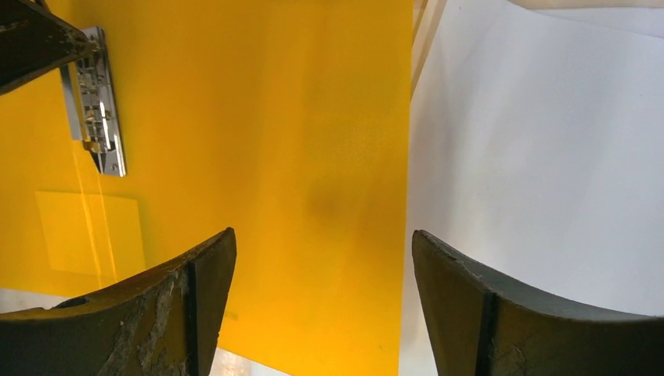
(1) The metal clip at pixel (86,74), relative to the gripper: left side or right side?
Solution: Left
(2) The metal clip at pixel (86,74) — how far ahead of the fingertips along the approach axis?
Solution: 13.1 cm
